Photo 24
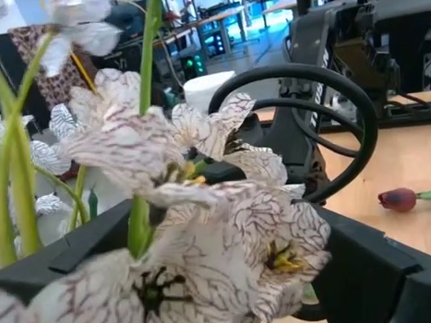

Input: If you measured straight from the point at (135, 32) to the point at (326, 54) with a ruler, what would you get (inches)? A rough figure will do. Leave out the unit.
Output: 166
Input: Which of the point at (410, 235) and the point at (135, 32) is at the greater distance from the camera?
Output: point at (135, 32)
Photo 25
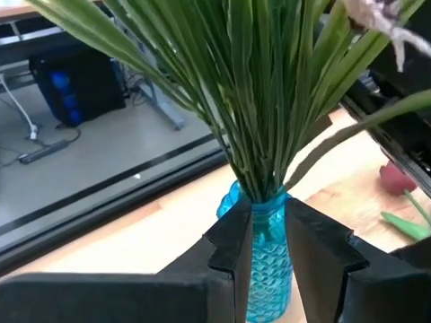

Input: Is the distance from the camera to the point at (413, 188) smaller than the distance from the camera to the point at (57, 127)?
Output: Yep
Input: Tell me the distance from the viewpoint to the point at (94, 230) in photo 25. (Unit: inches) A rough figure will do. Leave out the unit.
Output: 14
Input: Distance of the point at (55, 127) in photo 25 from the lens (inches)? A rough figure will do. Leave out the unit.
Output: 89
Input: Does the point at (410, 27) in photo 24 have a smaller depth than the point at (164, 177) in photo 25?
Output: Nope
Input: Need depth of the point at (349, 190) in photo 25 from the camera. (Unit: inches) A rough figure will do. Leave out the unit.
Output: 14
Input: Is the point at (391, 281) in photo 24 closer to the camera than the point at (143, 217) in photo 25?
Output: Yep
